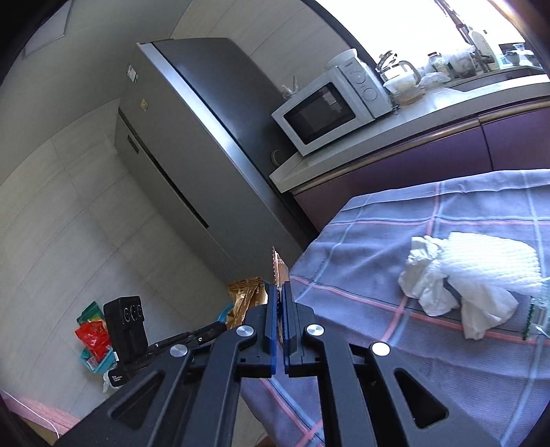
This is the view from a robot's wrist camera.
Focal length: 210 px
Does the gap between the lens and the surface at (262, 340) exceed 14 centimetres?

nope

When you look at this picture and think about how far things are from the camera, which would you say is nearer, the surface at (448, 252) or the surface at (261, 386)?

the surface at (448, 252)

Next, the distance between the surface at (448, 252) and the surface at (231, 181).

about 75.4 centimetres

